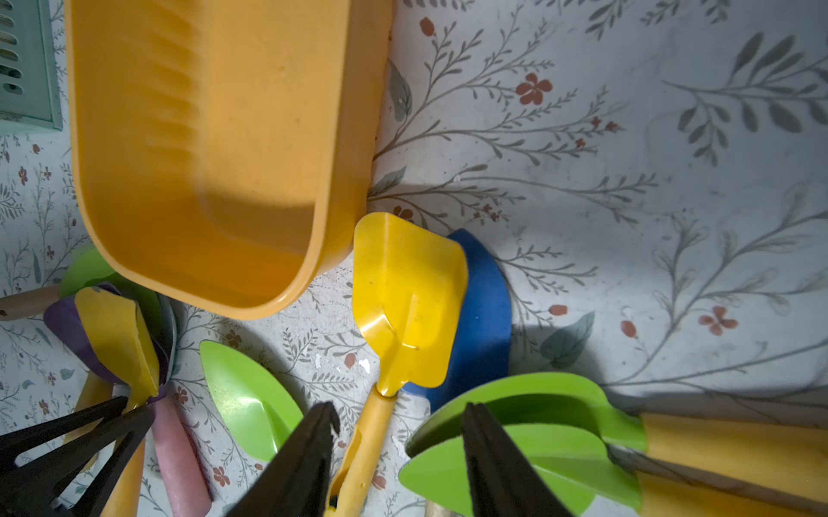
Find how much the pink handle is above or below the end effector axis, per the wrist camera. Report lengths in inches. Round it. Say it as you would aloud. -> seven inches down
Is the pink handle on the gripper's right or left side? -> left
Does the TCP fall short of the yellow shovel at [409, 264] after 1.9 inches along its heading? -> yes
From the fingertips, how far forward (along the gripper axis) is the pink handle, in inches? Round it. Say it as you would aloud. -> three inches
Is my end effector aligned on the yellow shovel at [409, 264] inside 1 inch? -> yes
